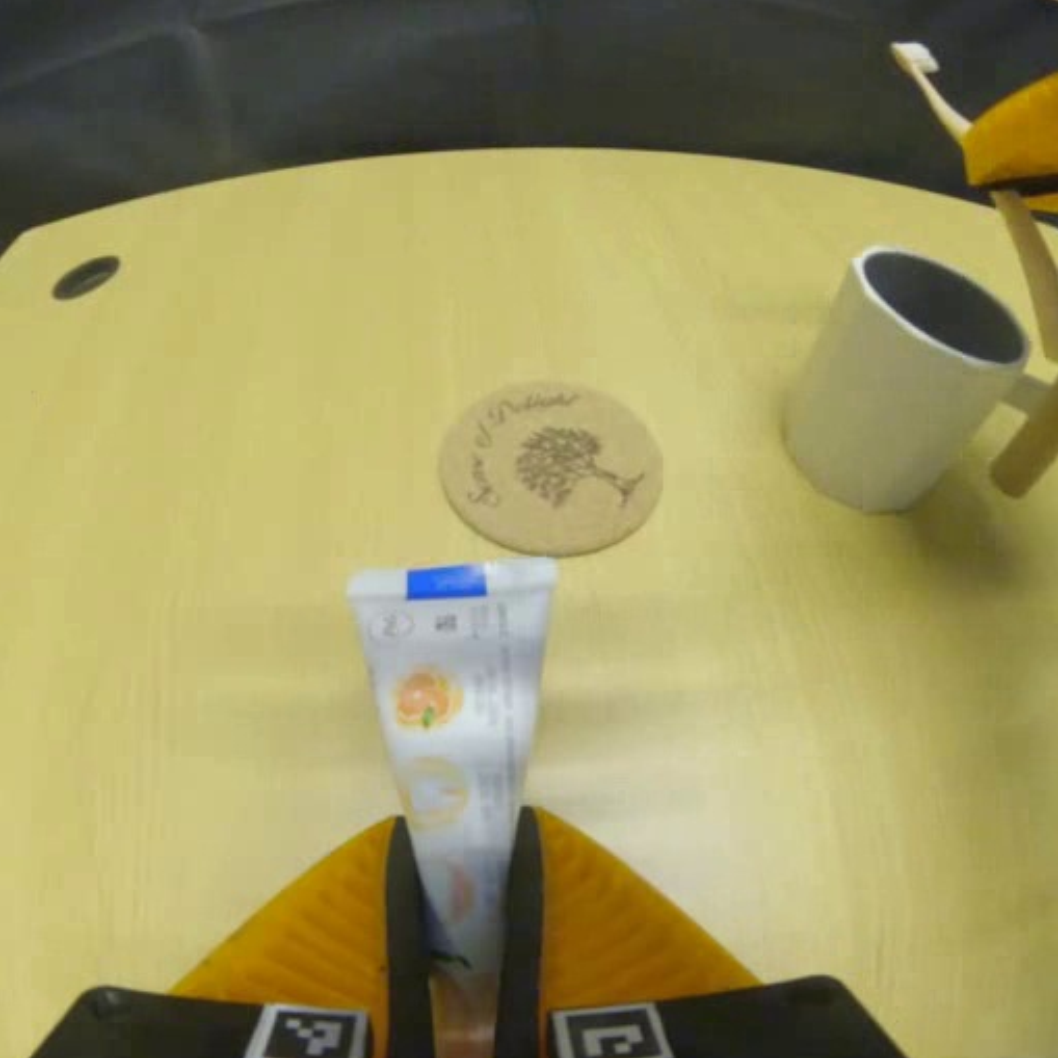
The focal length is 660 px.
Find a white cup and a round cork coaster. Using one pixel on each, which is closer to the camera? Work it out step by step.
White cup: at (911, 371), depth ≈ 18.7 cm
Round cork coaster: at (551, 464), depth ≈ 26.6 cm
Comparison: 18.7 < 26.6
Closer to the camera: white cup
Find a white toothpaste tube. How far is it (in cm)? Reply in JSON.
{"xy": [450, 620], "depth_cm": 14.0}
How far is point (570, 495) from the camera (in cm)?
25.7
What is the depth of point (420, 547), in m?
0.25
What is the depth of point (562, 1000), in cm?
7.3
